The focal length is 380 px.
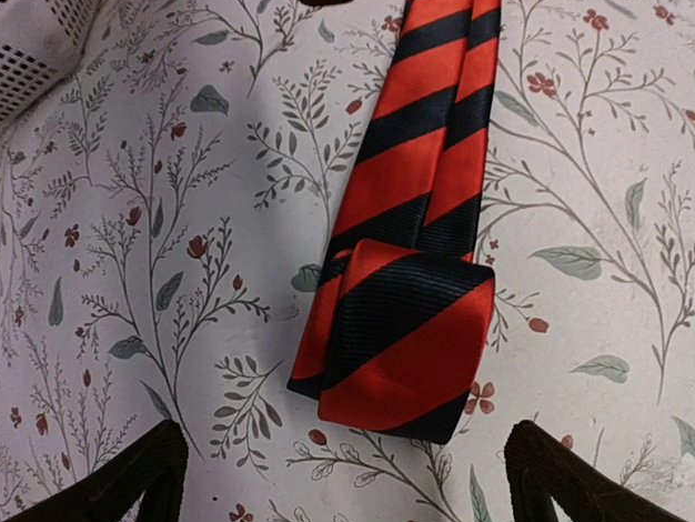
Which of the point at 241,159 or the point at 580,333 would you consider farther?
the point at 241,159

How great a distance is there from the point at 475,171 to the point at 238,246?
110 millimetres

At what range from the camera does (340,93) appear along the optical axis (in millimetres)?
177

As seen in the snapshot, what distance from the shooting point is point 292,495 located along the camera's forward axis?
13.6cm

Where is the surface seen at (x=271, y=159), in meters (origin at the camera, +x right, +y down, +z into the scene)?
(-0.037, -0.049, 0.176)

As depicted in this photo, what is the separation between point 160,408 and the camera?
0.520 ft

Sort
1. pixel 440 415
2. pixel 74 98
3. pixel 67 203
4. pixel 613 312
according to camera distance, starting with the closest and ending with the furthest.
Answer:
pixel 440 415, pixel 613 312, pixel 67 203, pixel 74 98

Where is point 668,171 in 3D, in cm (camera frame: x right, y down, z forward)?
(15.2, -4.1, 13.1)

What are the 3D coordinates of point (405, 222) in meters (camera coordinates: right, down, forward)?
(0.023, -0.015, 0.146)

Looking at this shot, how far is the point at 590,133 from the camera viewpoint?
0.472 ft

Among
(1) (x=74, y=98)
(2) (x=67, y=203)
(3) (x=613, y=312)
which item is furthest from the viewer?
(1) (x=74, y=98)

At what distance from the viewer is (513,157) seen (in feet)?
0.492

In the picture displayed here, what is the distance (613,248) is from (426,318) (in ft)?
0.323

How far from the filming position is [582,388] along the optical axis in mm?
122

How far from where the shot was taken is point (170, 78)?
0.702ft

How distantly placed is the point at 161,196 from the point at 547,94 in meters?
0.206

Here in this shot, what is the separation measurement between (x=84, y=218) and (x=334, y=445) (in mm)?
201

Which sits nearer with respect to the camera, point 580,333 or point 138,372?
point 580,333

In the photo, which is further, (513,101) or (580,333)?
(513,101)

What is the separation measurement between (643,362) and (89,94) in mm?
393

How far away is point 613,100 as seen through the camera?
0.145 meters

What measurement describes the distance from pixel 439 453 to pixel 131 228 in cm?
19.0

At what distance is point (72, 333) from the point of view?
18.3 cm
